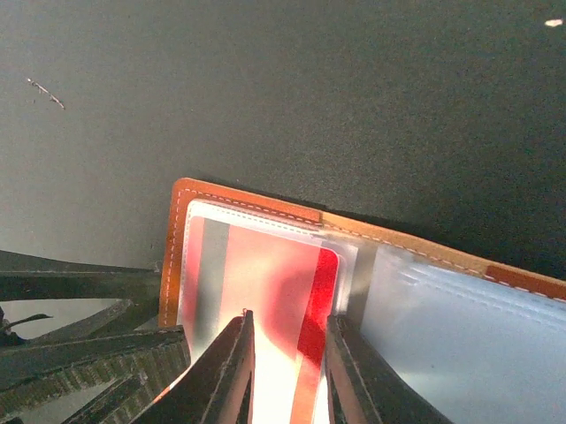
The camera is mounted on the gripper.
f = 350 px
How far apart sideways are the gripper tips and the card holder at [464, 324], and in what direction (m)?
right by 0.042 m
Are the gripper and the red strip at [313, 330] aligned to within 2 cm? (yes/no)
yes
